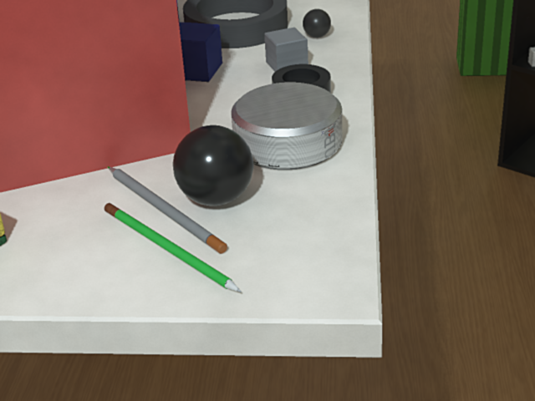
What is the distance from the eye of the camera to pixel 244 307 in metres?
0.581

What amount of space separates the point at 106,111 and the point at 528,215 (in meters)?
1.598

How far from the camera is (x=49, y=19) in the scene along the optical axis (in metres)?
0.653

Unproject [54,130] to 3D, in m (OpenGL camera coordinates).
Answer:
(-0.156, 0.051, -0.696)

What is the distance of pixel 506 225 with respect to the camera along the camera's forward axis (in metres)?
2.108

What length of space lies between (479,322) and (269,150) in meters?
1.242

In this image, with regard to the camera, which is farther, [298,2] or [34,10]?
[298,2]

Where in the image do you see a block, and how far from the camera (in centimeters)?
(201,50), 82.8 centimeters

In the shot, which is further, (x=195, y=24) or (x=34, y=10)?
(x=195, y=24)

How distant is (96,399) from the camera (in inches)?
67.57

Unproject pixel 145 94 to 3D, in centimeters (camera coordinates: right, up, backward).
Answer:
(-9.1, 7.9, -70.8)

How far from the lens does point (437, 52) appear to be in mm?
2883

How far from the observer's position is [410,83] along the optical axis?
2.713m

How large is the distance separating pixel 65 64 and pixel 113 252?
14.2cm

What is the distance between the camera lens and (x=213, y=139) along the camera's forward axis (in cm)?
64.5

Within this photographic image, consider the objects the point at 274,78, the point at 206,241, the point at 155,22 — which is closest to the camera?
the point at 206,241

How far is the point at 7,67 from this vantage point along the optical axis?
66.0cm

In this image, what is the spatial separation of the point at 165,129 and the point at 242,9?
0.289 metres
